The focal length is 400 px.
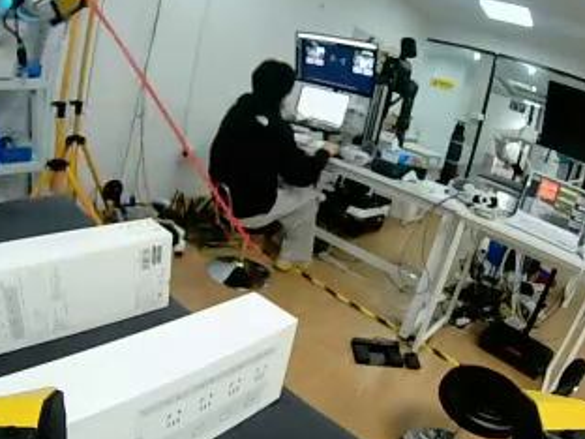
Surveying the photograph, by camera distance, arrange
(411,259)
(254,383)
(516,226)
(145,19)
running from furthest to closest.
(411,259) → (145,19) → (516,226) → (254,383)

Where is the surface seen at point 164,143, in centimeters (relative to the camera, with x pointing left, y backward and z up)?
(97.1, -285.3, 57.7)

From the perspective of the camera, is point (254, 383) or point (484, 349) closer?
point (254, 383)

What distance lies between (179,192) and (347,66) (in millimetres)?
1637

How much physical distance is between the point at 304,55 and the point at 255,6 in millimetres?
933

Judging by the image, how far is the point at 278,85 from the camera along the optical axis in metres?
1.839

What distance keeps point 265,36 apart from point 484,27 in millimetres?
3515

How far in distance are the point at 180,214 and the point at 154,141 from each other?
0.582 metres

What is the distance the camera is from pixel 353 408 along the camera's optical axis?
1417mm

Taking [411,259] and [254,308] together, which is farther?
[411,259]

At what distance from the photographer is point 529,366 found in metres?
1.722

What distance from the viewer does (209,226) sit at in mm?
2753

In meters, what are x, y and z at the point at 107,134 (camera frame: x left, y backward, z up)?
(1.256, -2.449, 0.586)

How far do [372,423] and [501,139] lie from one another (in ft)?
7.847

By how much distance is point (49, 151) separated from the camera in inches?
81.60

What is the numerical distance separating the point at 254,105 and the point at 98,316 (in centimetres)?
153.0

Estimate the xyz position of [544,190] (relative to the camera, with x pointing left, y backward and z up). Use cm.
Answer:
(-124.0, -166.2, 14.8)

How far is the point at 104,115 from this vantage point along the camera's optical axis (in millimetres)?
2378

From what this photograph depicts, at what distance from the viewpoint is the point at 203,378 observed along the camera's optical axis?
29.0cm

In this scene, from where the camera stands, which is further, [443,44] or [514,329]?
[443,44]

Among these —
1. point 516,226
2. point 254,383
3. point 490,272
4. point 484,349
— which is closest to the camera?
point 254,383

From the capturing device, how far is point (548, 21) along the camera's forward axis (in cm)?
340.1

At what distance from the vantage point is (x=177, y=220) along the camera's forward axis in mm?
2738
